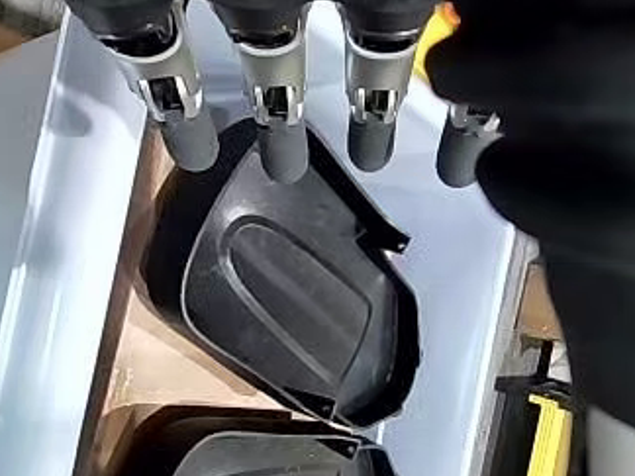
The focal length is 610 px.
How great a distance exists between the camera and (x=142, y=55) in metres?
0.128

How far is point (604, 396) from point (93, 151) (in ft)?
0.526

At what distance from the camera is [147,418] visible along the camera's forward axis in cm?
29.3

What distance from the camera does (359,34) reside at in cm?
13.9

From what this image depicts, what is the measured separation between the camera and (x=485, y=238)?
0.488m

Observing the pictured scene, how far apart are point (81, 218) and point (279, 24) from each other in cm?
8.8

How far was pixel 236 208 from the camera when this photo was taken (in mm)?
323

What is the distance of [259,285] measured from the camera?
0.340 meters

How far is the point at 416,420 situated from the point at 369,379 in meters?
0.075

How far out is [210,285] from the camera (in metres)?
0.311

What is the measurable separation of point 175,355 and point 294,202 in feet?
0.360

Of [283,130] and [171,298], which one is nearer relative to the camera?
[283,130]

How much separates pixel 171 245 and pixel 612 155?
0.763 feet

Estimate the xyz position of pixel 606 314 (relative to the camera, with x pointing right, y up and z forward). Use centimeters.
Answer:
(2.8, -0.8, 5.9)

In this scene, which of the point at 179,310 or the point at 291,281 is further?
the point at 291,281

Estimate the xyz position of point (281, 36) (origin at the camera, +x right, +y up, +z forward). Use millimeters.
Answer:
(-8, 44, 139)

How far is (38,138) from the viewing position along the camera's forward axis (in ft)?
0.614

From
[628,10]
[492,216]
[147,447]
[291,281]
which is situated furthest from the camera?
[492,216]

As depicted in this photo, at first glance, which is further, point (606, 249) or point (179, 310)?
point (179, 310)

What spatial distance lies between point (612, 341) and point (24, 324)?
166mm

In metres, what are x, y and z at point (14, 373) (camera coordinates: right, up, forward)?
(-0.089, -0.040, 0.176)

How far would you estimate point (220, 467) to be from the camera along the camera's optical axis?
1.057 ft

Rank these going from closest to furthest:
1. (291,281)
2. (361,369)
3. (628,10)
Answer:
(628,10) → (291,281) → (361,369)
